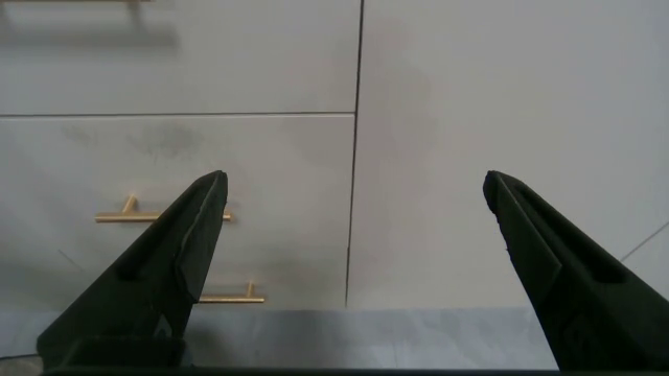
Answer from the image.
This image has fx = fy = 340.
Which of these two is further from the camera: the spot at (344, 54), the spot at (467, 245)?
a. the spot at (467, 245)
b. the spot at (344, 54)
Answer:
a.
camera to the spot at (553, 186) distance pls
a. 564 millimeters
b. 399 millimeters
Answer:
b.
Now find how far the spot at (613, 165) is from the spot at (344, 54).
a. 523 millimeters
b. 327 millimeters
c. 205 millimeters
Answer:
b.
